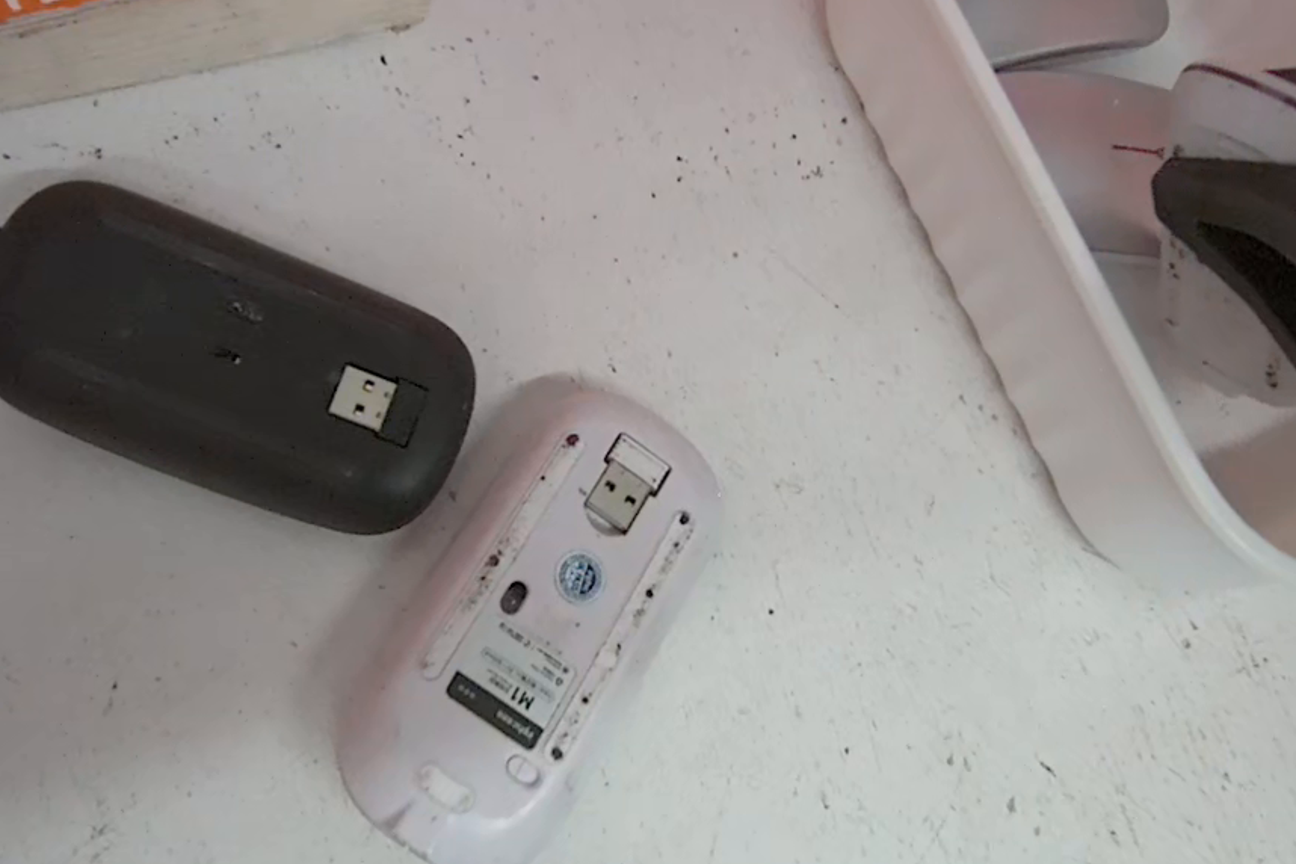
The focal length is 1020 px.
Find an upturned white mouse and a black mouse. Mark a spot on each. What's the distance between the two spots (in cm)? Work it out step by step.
Upturned white mouse: pixel (527, 630), depth ≈ 23.3 cm
Black mouse: pixel (212, 354), depth ≈ 23.2 cm
Offset across the image ≈ 9.3 cm
Depth offset = 23.3 - 23.2 = 0.1 cm
Total distance = √(offset across the image² + depth offset²) = √(9.3² + 0.1²) = 9.3 cm
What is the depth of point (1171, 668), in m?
0.30
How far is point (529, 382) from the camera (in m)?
0.28
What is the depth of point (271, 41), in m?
0.28
